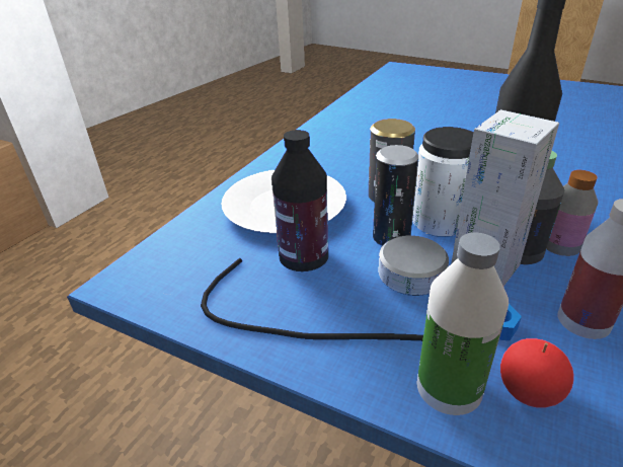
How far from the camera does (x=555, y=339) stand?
493 mm

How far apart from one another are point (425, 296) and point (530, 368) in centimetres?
16.9

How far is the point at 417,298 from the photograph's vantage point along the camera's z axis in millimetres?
555

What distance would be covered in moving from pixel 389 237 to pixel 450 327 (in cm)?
26.3

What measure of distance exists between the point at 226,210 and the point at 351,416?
14.94 inches

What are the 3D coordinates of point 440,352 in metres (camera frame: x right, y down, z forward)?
(0.109, 0.101, 0.390)

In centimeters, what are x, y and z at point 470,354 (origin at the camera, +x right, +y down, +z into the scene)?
(13.0, 9.9, 37.6)

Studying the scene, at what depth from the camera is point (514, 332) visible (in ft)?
1.628

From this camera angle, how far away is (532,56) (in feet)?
1.840

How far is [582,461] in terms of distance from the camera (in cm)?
38.4

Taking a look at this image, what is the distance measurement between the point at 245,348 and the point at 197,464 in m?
0.759

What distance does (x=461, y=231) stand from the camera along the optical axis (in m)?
0.549

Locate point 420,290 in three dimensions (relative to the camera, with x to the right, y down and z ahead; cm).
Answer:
(13.0, 6.8, 54.8)

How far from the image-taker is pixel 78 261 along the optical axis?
5.810ft

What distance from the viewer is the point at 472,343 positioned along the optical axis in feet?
1.212

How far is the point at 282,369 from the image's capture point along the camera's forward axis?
477mm

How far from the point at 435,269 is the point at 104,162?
2329mm

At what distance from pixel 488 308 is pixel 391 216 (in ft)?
0.860
